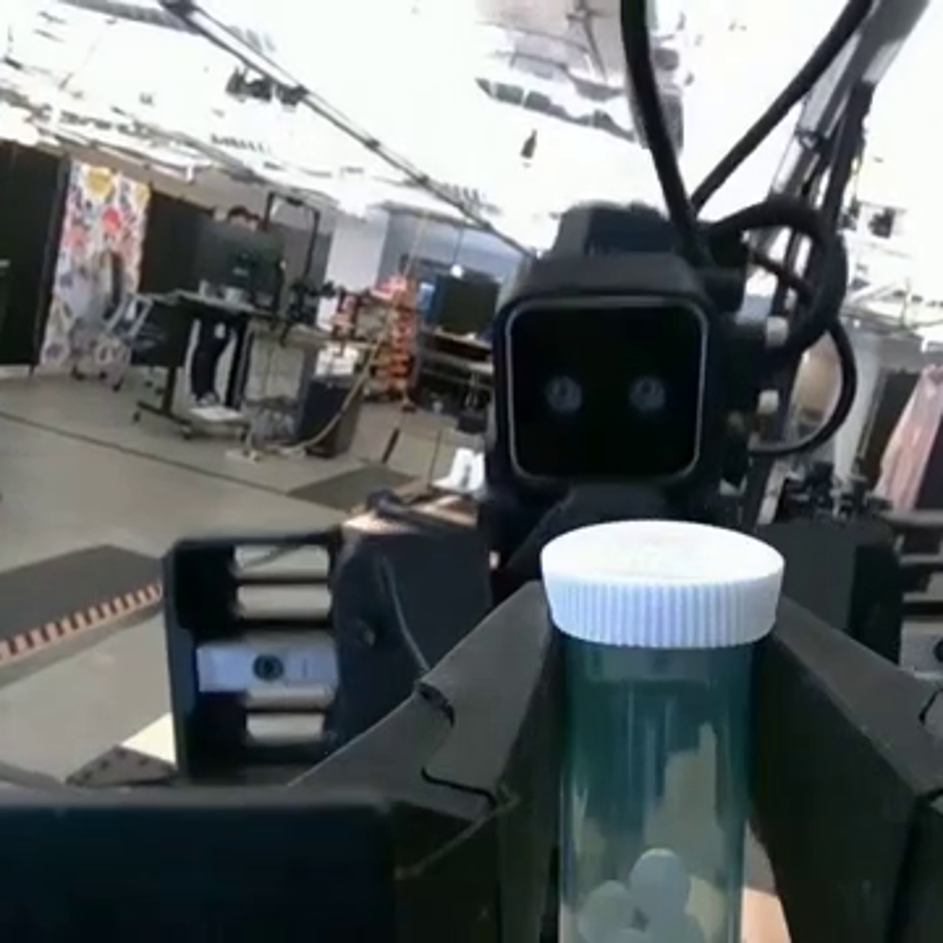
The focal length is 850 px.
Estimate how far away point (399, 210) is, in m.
5.581
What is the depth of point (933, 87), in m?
4.397
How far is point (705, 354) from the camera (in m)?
0.181
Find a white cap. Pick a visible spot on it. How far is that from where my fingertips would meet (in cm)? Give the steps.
Where the fingertips would meet: at (662, 626), depth ≈ 11.0 cm
White cap: at (658, 585), depth ≈ 8.7 cm
Ahead = object depth - fingertip depth = 8.7 - 11.0 = -2.3 cm
Right of the fingertips ≈ -0.2 cm
Down from the fingertips ≈ -0.8 cm
Straight-line distance = sqrt(ahead^2 + right^2 + down^2) = sqrt((-2.3)^2 + (-0.2)^2 + (-0.8)^2) = 2.4 cm
